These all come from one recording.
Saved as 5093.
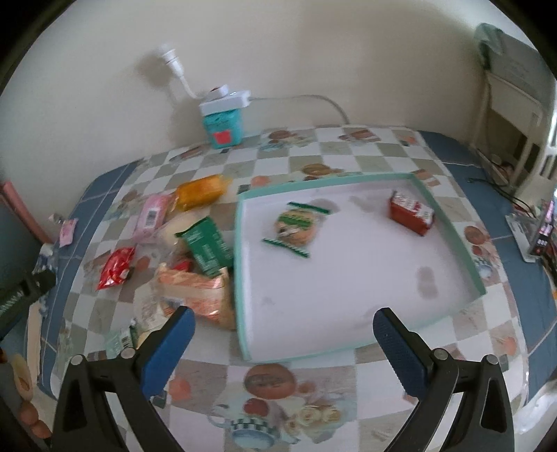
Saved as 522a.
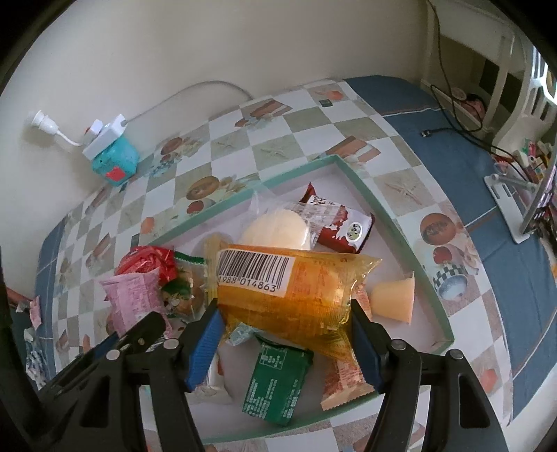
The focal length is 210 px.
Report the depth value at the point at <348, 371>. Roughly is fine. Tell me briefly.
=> The point at <348, 371> sits about 13cm away.
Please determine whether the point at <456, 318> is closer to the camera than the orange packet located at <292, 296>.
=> no
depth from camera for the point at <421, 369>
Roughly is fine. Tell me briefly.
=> Estimated at 5cm.
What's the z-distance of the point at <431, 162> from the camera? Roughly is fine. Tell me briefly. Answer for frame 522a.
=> About 23cm from the camera.
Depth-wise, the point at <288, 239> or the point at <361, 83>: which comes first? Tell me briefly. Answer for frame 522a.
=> Looks like the point at <288, 239>.
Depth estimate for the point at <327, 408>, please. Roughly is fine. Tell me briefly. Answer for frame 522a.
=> Its depth is about 13cm.
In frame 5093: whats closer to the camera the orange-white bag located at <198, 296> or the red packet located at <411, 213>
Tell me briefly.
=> The nearer one is the orange-white bag.
